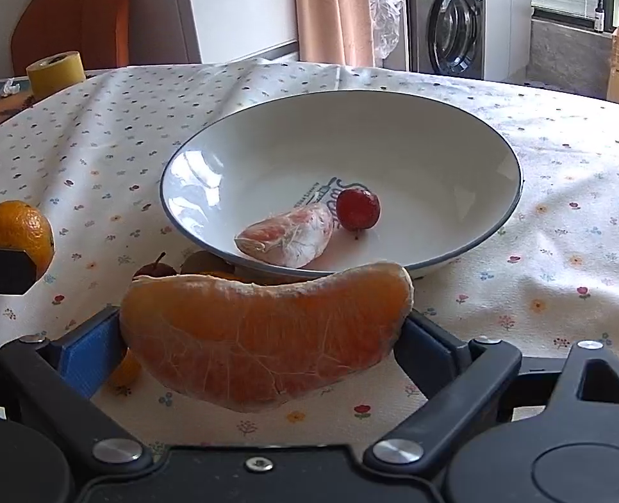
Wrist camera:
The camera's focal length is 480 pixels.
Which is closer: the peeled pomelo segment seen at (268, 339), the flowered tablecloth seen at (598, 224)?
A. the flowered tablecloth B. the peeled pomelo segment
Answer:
B. the peeled pomelo segment
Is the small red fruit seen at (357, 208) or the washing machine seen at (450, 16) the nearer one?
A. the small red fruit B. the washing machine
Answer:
A. the small red fruit
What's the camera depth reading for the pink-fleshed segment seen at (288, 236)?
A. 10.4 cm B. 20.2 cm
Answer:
B. 20.2 cm
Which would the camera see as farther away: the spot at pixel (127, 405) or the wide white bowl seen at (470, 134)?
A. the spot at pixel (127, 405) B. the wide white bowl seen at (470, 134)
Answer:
B. the wide white bowl seen at (470, 134)
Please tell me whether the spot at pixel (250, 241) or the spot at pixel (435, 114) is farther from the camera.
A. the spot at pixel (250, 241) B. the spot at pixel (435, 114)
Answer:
B. the spot at pixel (435, 114)
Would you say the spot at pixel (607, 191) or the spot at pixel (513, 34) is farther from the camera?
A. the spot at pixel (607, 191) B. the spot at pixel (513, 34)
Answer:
B. the spot at pixel (513, 34)
